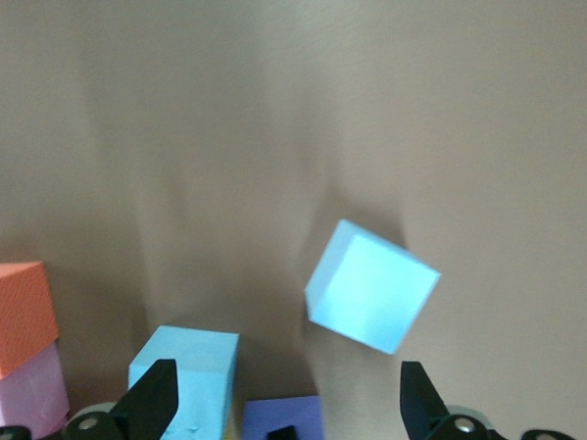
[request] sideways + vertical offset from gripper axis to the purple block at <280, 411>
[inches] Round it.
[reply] left: 1 and down: 3
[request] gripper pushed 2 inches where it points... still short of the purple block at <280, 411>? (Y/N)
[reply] Y
